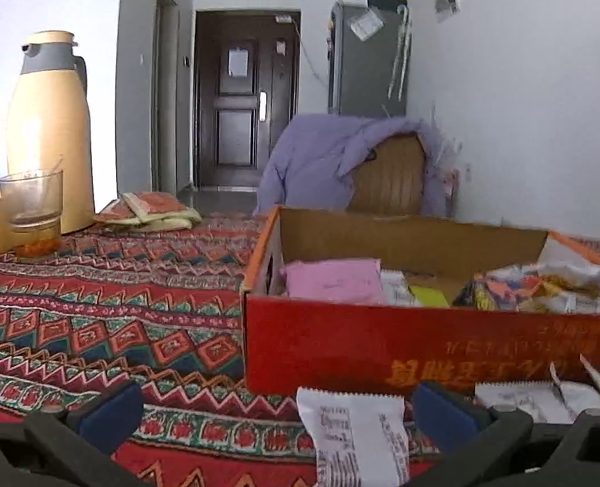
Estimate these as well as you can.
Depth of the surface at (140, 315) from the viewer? Relative to the camera, the surface at (140, 315) sits at a depth of 0.33 m.
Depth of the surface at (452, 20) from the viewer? Relative to the camera, the surface at (452, 20) sits at a depth of 1.98 m.
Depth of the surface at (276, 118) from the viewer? Relative to the camera, the surface at (276, 118) sits at a depth of 4.60 m.
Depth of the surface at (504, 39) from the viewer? Relative to the camera, the surface at (504, 39) sits at a depth of 1.48 m.
